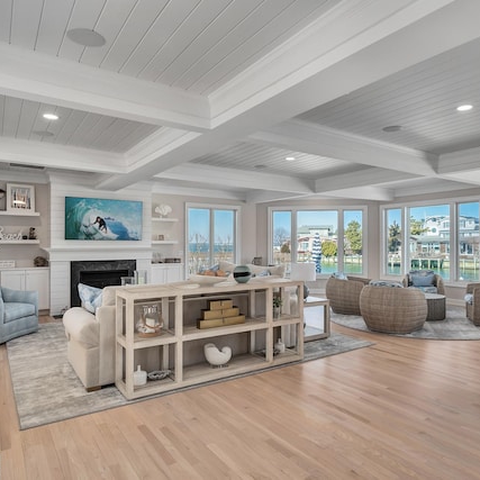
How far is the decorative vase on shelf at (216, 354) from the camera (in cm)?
399.2
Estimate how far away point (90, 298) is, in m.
4.238
